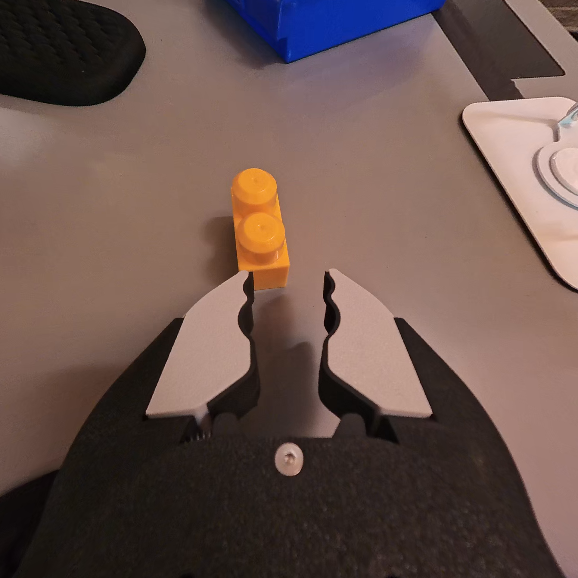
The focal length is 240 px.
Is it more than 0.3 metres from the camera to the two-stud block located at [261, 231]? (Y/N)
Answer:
N
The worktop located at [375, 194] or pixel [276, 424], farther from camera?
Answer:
the worktop located at [375, 194]
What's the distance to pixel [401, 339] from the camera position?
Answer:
about 0.083 metres
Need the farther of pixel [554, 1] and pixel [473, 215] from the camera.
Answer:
pixel [554, 1]
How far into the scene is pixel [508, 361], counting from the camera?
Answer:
about 0.180 metres
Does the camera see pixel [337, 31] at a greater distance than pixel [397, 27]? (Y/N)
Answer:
N
